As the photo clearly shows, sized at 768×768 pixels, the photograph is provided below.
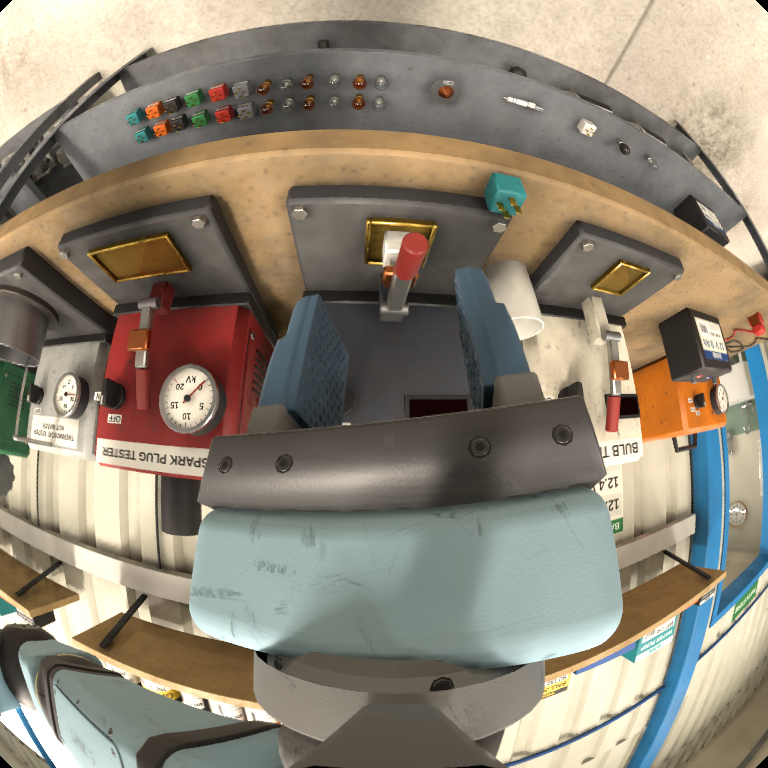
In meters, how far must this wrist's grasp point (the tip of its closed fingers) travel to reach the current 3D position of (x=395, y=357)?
0.23

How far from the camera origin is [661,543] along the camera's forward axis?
0.72 metres

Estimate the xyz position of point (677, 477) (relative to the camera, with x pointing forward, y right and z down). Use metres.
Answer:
(0.829, 1.120, 0.357)

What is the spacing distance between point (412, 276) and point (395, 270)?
1.4 centimetres

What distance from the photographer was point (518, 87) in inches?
14.53

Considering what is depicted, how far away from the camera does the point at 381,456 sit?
66 mm

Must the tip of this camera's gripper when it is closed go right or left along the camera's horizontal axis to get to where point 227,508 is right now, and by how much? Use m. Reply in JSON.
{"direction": "left", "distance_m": 0.043}

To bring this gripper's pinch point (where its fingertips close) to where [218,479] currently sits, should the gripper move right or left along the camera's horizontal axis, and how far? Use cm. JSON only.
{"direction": "left", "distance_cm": 4.6}

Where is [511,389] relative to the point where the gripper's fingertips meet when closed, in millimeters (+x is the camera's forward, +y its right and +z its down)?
(-55, 26, 29)

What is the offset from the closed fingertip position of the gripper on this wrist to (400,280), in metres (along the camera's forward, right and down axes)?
(0.125, 0.009, -0.057)

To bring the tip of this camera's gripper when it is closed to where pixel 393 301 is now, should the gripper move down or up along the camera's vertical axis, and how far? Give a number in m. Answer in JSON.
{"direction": "up", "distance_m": 0.048}

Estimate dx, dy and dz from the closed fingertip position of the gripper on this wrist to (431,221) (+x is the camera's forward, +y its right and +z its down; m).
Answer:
(0.127, 0.037, -0.115)

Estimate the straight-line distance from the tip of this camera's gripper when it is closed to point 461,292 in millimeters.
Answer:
35

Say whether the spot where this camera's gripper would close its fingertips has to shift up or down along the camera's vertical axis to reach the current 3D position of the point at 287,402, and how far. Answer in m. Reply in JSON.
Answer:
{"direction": "down", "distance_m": 0.033}

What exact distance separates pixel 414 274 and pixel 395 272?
0.050 feet

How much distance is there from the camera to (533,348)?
38.0cm

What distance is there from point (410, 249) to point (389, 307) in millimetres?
108

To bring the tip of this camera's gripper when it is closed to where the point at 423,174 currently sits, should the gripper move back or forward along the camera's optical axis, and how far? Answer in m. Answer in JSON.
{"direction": "forward", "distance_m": 0.102}

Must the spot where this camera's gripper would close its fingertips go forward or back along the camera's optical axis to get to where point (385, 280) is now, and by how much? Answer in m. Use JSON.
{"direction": "forward", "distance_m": 0.141}

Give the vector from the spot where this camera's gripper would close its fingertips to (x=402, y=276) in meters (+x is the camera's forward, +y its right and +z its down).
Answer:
(0.104, 0.009, -0.053)
